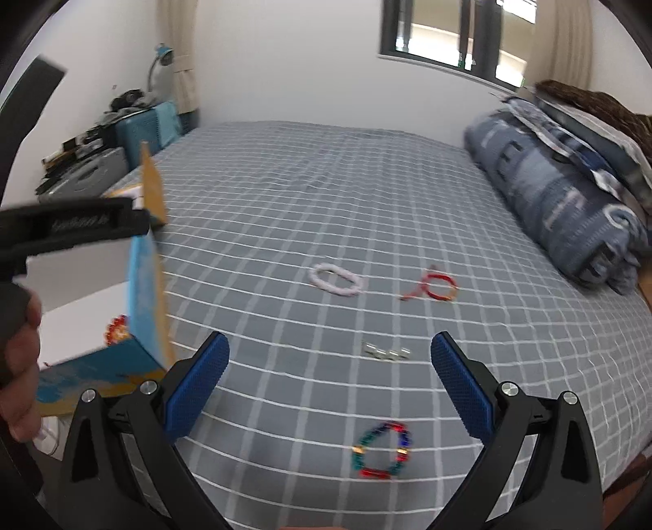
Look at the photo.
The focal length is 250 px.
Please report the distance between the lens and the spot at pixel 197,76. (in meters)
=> I'd say 0.933 m.
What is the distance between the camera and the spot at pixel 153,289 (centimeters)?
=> About 27.1 cm.
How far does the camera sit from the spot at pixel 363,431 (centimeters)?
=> The camera is 22.0 cm from the spot at pixel 363,431.
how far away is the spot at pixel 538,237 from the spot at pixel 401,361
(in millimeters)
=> About 607 mm apart.
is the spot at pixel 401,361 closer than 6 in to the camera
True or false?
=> False
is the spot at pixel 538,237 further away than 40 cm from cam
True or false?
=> True
